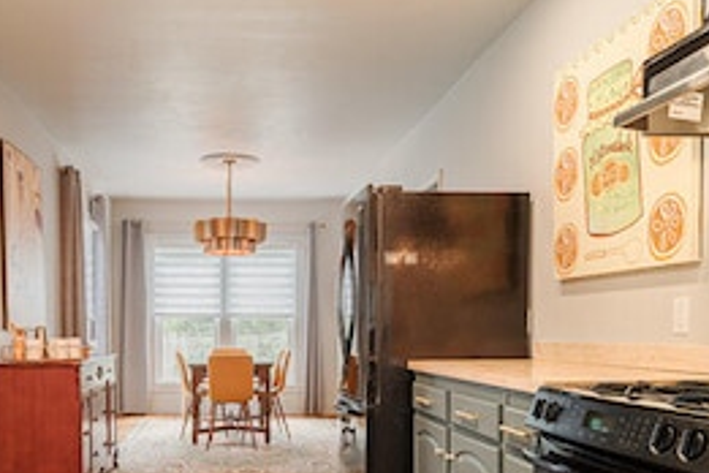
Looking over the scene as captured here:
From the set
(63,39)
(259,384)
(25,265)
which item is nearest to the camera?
(63,39)

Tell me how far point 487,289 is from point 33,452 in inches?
106

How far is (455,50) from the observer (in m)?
4.40

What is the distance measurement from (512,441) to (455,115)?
3002mm

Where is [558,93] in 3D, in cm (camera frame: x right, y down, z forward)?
(87, -60, 345)

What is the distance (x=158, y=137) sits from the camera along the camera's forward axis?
19.6 feet

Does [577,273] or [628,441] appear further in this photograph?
[577,273]

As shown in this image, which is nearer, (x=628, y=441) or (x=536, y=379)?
(x=628, y=441)

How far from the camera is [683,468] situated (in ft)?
4.57

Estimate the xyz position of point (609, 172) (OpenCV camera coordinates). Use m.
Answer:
(0.96, -0.21, 2.98)

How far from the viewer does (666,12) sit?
2720 mm

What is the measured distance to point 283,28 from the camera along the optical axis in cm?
395

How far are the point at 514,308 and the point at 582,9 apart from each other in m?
1.36

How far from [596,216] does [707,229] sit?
23.5 inches

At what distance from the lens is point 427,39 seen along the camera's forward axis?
13.8 feet

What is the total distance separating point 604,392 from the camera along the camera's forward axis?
1845 millimetres

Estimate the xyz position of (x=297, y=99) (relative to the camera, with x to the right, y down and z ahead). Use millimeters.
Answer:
(-444, -926, 5120)

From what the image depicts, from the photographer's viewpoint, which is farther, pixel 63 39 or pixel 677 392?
pixel 63 39

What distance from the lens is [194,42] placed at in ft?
13.3

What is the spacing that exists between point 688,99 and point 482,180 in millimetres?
2230

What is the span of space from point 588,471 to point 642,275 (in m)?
1.27

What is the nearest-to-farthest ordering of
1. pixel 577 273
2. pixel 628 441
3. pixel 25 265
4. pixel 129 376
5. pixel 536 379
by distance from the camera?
pixel 628 441
pixel 536 379
pixel 577 273
pixel 25 265
pixel 129 376

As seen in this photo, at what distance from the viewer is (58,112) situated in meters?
5.18
